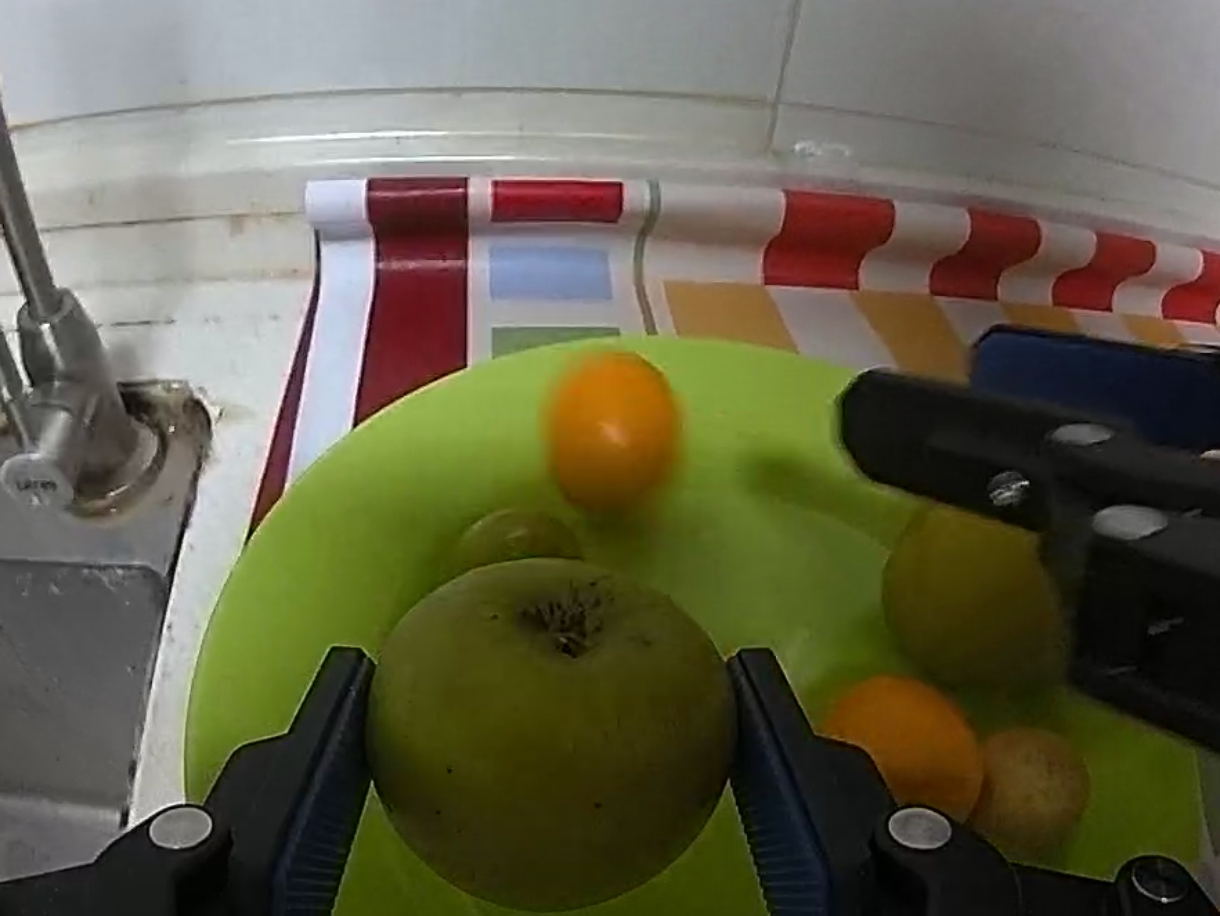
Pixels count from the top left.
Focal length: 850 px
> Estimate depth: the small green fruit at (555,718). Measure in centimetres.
9.3
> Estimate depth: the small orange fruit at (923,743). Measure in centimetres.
13.8
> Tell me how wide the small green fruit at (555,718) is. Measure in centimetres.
4.5
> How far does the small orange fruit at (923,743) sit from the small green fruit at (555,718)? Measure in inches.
3.3
